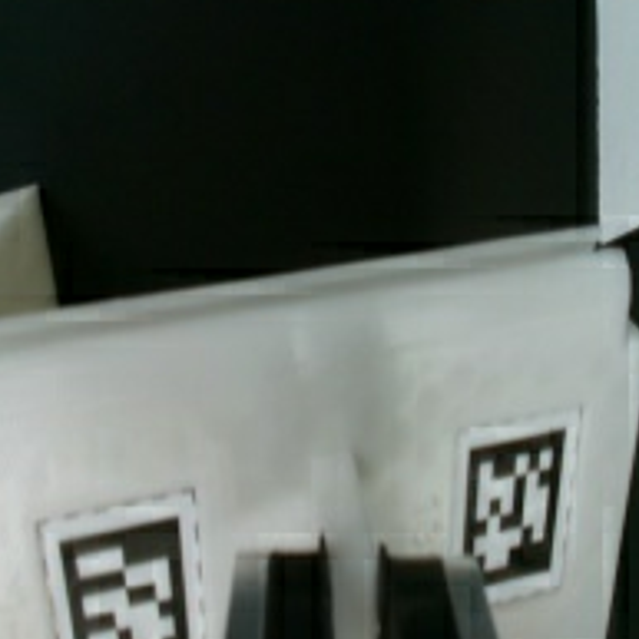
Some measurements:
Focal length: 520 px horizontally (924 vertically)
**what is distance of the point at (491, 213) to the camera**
16.7 centimeters

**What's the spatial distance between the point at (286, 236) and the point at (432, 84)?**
5.0 centimeters

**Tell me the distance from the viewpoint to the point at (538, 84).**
16.2 centimeters

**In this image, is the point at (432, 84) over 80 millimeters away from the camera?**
yep

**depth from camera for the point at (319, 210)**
15.7 centimeters

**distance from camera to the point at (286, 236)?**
15.7 centimeters

